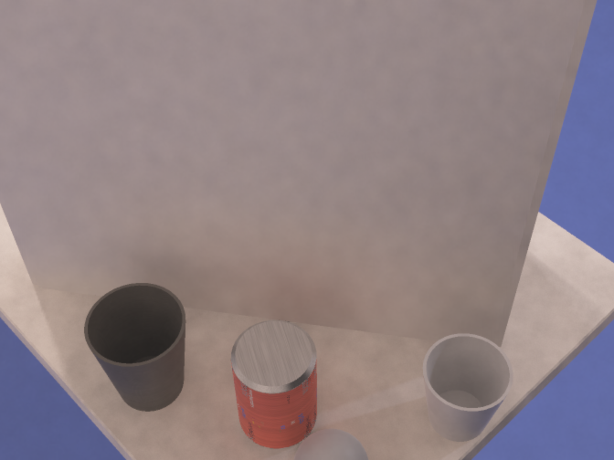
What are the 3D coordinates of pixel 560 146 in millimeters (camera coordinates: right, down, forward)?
(632, -208, 2282)

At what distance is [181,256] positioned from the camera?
2.921 ft

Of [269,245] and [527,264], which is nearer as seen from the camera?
[269,245]

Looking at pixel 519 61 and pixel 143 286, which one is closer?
pixel 519 61

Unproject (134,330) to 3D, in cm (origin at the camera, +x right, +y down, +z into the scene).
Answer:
(-16.5, 9.7, 88.6)

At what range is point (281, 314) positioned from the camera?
937 mm

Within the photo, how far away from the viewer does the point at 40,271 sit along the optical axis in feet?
3.121

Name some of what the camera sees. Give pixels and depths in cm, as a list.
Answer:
- cup [140,338]: 89.5 cm
- can [275,383]: 77.2 cm

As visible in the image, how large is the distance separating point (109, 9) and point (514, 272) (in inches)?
16.42

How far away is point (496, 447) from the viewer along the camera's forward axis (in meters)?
1.762

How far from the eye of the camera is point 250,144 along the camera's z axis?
0.755 meters

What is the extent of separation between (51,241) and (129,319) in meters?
0.116

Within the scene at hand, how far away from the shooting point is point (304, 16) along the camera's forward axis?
647 millimetres

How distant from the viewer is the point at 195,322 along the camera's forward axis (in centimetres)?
94.5

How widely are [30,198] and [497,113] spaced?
0.440m

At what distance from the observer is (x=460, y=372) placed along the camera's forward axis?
869mm

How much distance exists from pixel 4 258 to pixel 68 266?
0.110 meters

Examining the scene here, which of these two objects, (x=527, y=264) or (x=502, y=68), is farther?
(x=527, y=264)
